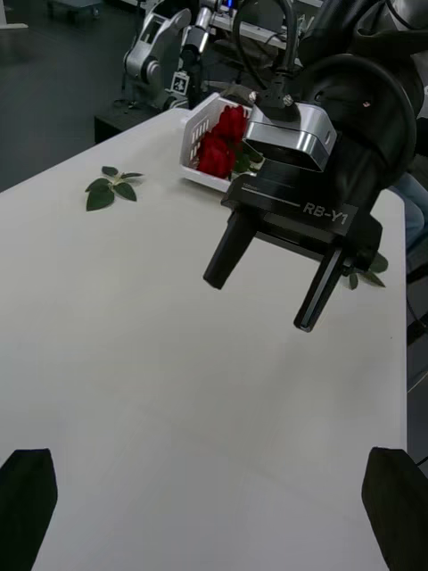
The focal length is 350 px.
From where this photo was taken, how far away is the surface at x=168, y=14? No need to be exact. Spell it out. one hundred ninety-two centimetres
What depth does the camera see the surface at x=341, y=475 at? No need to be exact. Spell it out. thirty-nine centimetres
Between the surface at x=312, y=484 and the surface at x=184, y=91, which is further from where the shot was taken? the surface at x=184, y=91
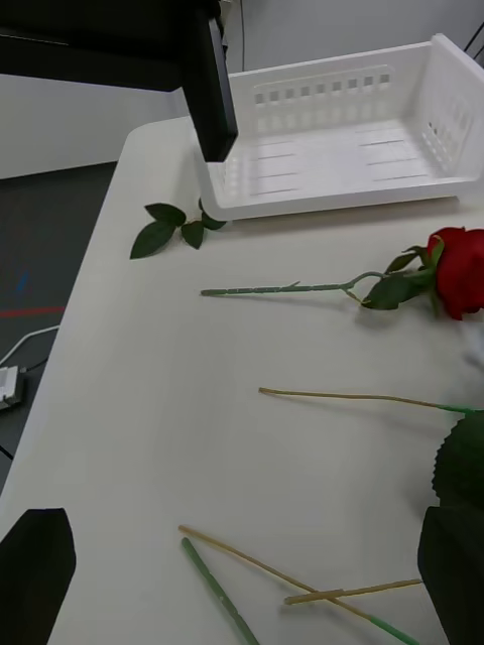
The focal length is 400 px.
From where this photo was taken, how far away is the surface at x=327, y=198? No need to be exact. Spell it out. fifty centimetres
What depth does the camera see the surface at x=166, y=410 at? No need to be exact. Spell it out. thirty-eight centimetres
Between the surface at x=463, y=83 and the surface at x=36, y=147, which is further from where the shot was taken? the surface at x=36, y=147
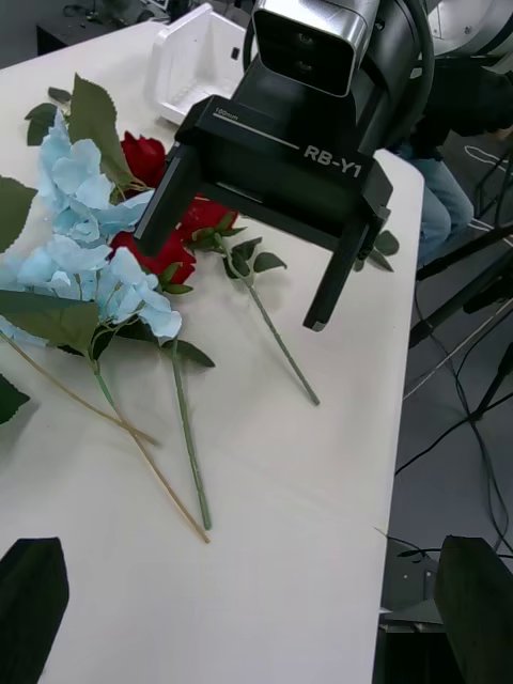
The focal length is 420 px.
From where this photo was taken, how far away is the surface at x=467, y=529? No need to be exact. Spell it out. one hundred forty centimetres
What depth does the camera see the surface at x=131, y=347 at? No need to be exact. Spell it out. forty-three centimetres
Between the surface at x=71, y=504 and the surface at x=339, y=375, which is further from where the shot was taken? the surface at x=339, y=375
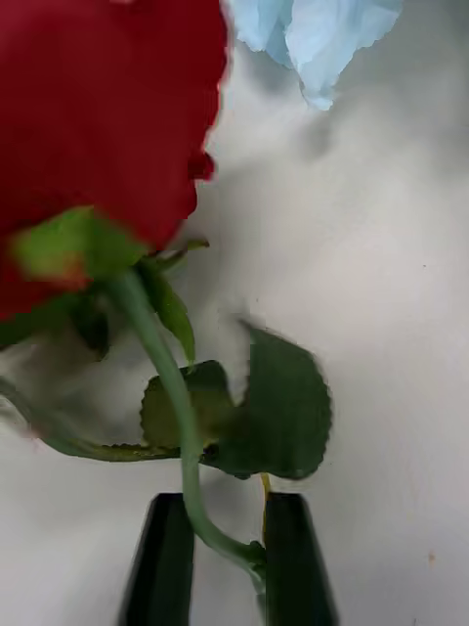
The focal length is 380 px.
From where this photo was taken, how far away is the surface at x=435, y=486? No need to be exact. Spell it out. fourteen centimetres
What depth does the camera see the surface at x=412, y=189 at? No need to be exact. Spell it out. fifteen centimetres
